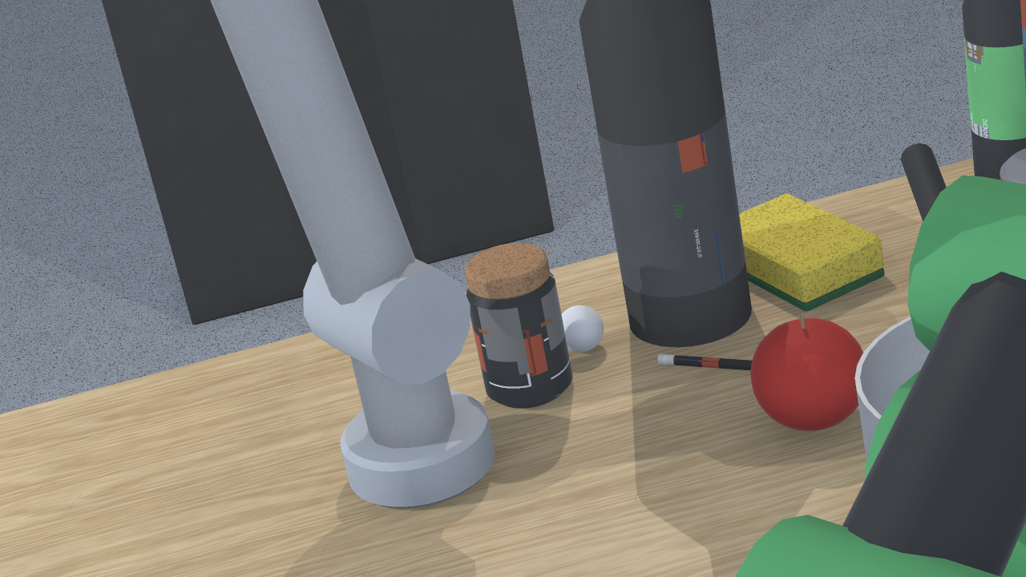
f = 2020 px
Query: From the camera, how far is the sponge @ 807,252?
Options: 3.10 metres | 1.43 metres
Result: 1.43 metres
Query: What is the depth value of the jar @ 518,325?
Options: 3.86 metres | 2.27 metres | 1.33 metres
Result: 1.33 metres
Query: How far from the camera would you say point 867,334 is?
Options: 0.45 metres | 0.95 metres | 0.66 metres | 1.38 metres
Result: 1.38 metres
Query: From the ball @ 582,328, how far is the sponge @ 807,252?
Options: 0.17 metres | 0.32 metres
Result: 0.17 metres
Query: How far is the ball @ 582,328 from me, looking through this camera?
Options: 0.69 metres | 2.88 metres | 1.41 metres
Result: 1.41 metres
